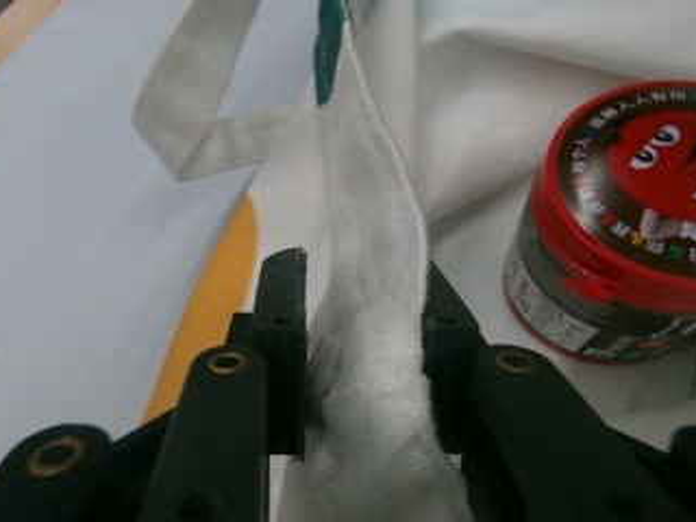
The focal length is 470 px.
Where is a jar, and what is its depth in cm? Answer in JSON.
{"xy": [629, 266], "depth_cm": 11.4}
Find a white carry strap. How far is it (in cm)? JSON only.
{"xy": [201, 144], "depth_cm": 21.2}
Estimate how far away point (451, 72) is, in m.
0.18
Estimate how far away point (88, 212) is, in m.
0.26
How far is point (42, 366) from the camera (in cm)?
22.3
